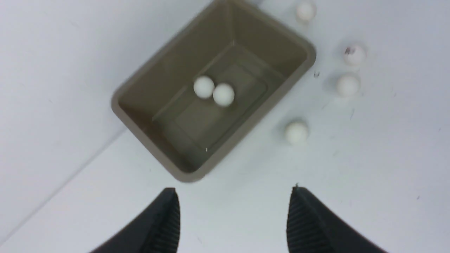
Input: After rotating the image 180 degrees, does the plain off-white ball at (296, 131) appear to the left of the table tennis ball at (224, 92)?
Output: yes
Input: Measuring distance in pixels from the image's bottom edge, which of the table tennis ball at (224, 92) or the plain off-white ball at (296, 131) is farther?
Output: the table tennis ball
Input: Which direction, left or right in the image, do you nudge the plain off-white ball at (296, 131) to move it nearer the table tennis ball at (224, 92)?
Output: left
